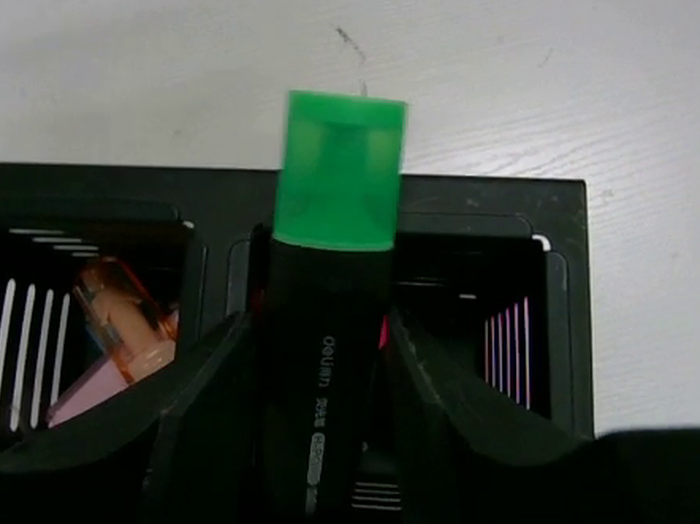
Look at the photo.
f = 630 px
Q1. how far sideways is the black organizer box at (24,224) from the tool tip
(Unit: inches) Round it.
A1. left by 3 inches

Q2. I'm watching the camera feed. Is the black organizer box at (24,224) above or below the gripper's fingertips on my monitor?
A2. above

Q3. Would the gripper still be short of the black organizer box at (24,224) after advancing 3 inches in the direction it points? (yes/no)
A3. no

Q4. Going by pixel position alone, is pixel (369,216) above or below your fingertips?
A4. above

